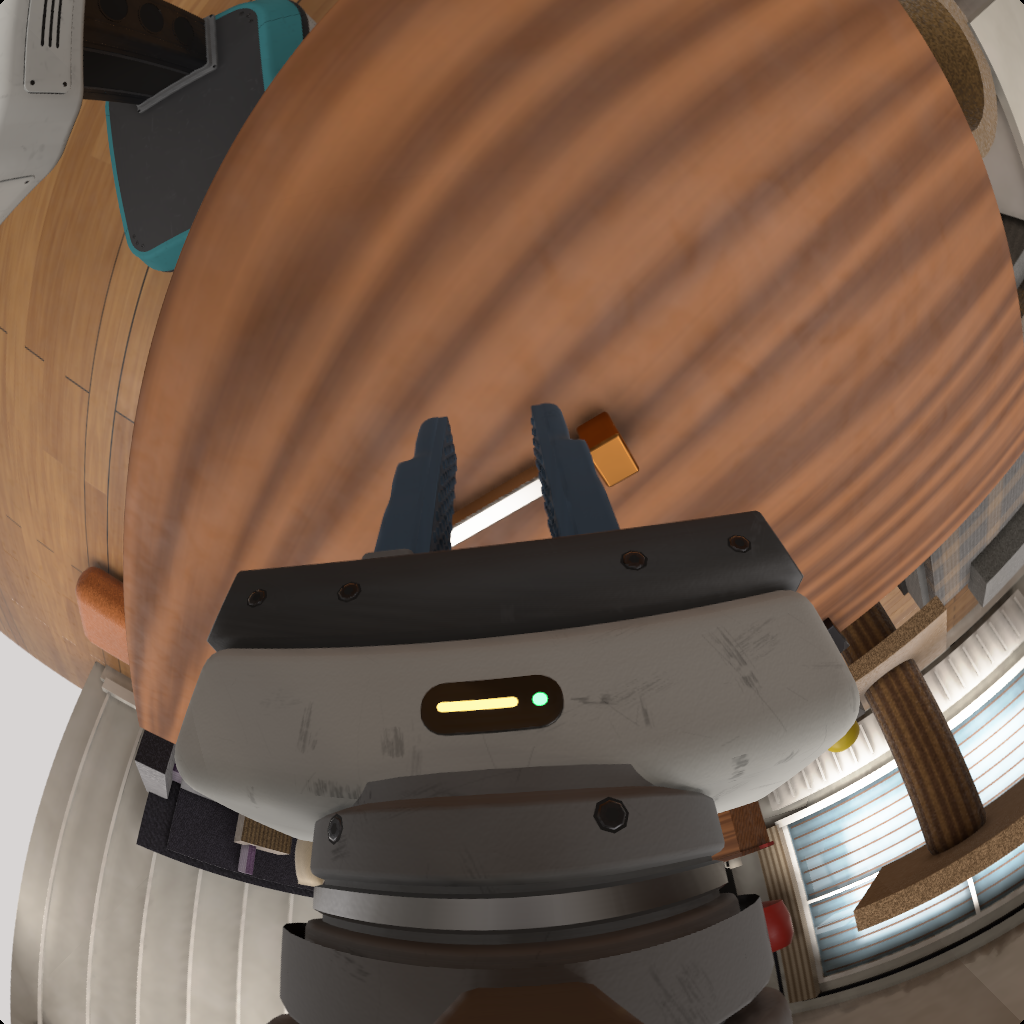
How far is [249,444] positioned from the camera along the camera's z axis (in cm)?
22.5

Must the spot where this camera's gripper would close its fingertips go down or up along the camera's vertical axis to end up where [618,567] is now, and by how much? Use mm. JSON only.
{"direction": "down", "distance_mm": 39}

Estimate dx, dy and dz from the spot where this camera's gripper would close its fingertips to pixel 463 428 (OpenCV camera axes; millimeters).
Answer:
(-19, -16, 71)

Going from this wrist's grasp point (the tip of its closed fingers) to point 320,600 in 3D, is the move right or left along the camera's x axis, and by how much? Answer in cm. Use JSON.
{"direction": "left", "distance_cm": 2.7}

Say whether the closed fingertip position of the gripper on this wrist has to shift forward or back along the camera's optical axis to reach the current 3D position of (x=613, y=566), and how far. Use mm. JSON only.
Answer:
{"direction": "back", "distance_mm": 89}

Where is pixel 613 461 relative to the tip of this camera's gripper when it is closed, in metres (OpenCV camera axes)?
(0.059, 0.004, 0.056)

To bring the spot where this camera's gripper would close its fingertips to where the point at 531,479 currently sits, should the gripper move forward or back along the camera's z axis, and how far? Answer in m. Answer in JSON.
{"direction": "forward", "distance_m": 0.079}

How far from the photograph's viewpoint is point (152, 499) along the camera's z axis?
0.242 meters

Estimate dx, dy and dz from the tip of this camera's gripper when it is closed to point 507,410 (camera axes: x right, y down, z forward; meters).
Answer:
(0.005, -0.024, 0.066)

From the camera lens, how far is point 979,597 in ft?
3.754

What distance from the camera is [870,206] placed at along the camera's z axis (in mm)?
145

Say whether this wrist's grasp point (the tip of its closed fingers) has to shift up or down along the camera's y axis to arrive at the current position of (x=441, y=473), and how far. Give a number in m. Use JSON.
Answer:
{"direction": "down", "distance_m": 0.018}

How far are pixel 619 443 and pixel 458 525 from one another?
105mm

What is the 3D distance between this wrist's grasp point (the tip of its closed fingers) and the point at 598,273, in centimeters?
9.9

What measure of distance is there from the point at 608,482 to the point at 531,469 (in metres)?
0.046

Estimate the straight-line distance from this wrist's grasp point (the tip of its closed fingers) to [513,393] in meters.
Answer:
0.068

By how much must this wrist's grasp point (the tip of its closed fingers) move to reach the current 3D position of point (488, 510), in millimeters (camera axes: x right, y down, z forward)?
(-6, 29, 89)

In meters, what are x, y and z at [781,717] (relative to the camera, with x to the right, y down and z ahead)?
(0.036, 0.027, 0.045)

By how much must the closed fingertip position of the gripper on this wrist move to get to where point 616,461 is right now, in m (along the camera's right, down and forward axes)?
(0.061, 0.004, 0.056)
